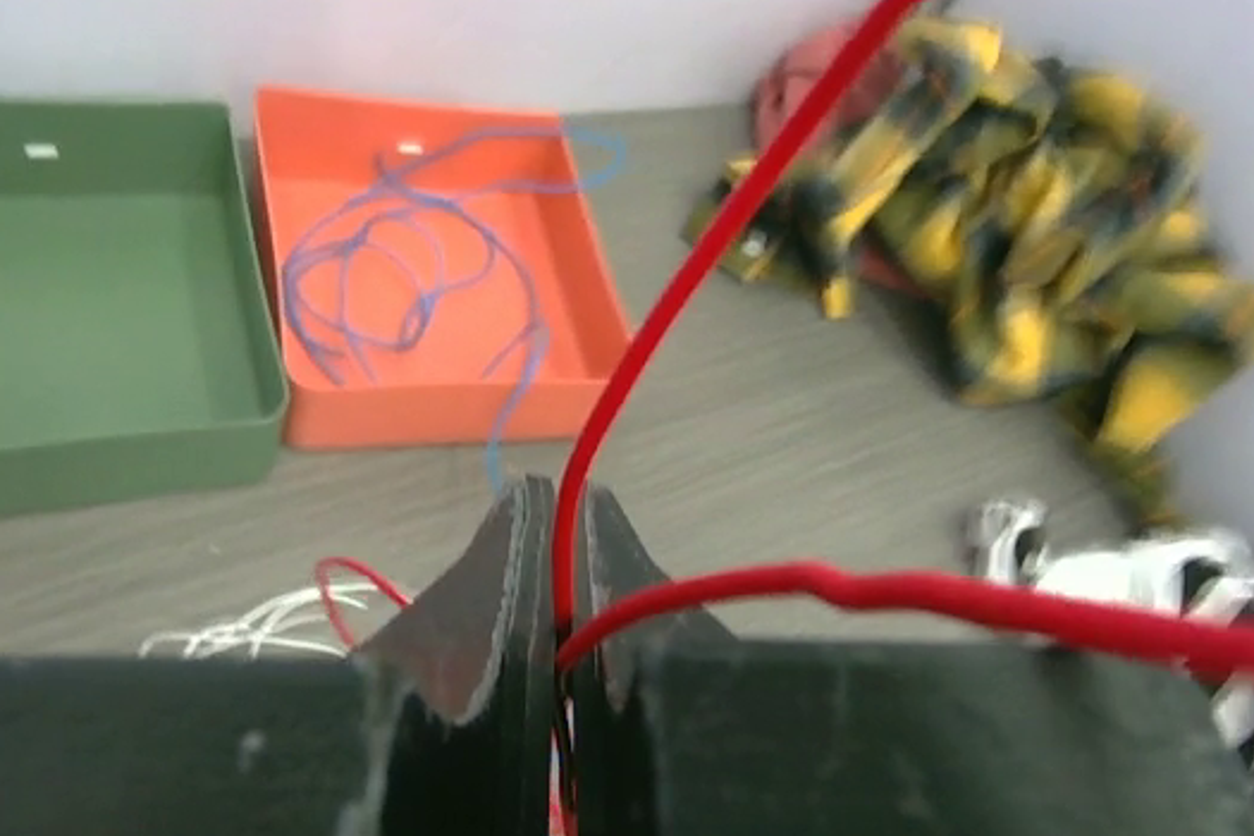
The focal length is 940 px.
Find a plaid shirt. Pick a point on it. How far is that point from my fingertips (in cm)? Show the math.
Where the fingertips would meet: pixel (559, 504), depth ≈ 14.9 cm
Plaid shirt: pixel (1025, 187), depth ≈ 58.8 cm
Forward = object depth - fingertip depth = 58.8 - 14.9 = 43.9 cm
Right of the fingertips ≈ 28.4 cm
Down from the fingertips ≈ -14.6 cm
Straight-line distance = √(forward² + right² + down²) = √(43.9² + 28.4² + (-14.6)²) = 54.3 cm
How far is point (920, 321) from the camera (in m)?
0.696
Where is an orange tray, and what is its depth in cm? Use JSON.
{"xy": [426, 395], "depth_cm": 45.1}
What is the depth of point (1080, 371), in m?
0.642
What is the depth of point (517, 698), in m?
0.071
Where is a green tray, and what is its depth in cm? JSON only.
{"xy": [44, 335], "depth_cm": 45.7}
